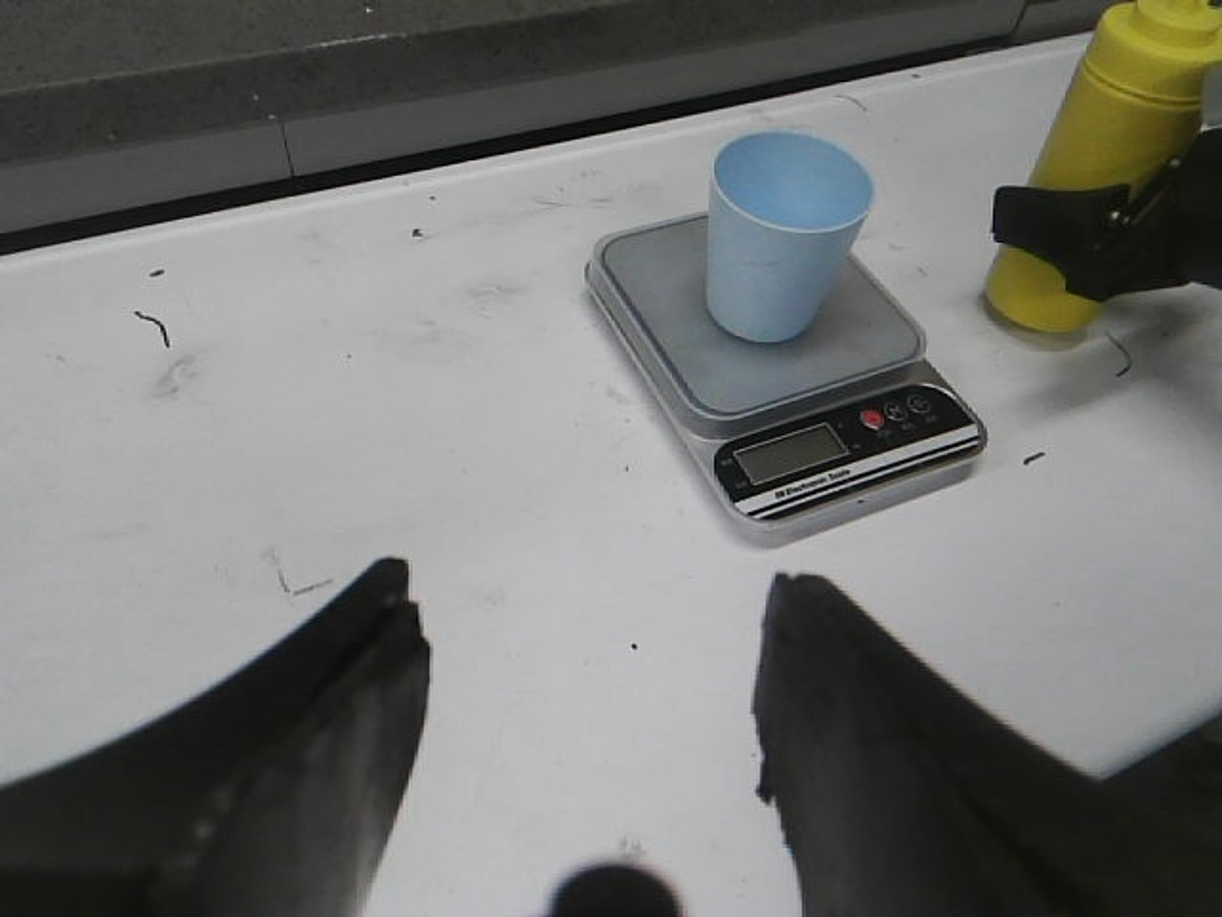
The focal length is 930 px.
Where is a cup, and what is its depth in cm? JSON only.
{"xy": [791, 195], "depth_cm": 46.5}
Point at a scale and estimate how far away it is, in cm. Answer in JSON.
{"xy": [812, 430], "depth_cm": 46.3}
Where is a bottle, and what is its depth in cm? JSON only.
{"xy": [1131, 106], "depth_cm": 43.3}
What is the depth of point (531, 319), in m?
0.534
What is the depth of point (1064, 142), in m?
0.468
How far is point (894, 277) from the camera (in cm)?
58.1
